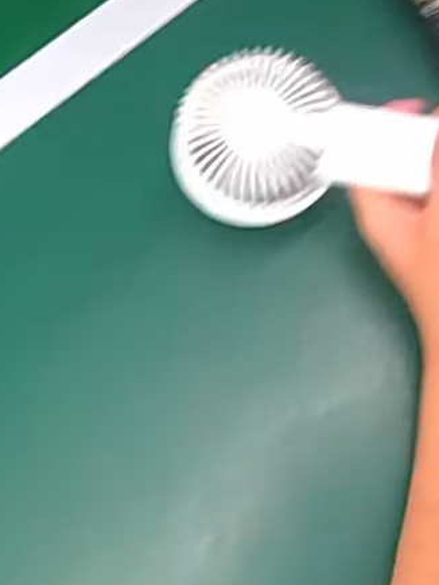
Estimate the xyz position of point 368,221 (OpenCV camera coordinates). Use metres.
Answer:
(0.077, -0.037, 0.412)

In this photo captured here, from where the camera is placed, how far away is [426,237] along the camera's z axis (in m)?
0.39

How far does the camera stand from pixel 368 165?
1.324 ft

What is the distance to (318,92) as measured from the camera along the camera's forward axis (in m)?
0.41

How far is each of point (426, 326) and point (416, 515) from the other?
86mm

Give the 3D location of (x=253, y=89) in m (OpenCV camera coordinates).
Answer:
(0.017, -0.104, 0.403)

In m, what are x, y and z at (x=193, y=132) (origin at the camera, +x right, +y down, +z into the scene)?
(-0.013, -0.082, 0.407)

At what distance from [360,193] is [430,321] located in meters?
0.08

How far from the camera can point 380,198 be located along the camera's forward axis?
1.337 feet

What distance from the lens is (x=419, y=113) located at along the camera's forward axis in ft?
1.34

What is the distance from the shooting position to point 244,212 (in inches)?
16.85

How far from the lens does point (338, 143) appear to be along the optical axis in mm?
399

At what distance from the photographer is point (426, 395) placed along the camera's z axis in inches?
15.19

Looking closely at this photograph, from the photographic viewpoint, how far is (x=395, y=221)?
1.310ft
